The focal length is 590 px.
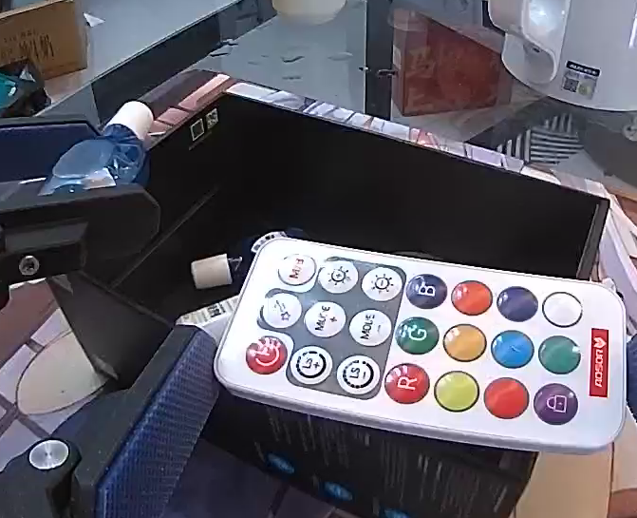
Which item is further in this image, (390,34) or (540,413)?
(390,34)

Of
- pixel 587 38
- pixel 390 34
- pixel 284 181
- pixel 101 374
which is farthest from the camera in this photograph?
pixel 390 34

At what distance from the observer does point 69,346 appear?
249 mm

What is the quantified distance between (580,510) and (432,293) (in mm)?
121

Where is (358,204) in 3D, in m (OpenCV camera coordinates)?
(0.017, -0.023, 0.253)

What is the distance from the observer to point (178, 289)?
0.267m

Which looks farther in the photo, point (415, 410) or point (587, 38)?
point (587, 38)

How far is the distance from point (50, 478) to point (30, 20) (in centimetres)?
149.4

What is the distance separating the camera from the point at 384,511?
17.2 cm

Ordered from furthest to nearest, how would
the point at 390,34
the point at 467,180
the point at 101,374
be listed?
1. the point at 390,34
2. the point at 101,374
3. the point at 467,180

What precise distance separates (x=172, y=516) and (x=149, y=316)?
8.1 centimetres

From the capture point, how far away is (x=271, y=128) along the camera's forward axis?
25.2cm

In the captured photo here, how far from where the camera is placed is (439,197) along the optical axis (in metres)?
0.228

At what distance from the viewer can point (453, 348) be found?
0.116m

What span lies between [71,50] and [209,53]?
113.5 cm

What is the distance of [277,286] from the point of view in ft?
0.430

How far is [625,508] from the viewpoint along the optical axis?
0.585 feet

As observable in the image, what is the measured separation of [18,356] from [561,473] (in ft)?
0.770

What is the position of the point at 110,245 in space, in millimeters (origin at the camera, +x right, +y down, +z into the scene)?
(-53, -2, 141)

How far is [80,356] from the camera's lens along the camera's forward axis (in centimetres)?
24.4

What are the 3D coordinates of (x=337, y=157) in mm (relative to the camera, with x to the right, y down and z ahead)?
(8, -42, 242)

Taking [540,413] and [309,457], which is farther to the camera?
[309,457]

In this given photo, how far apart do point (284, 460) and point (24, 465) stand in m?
0.116
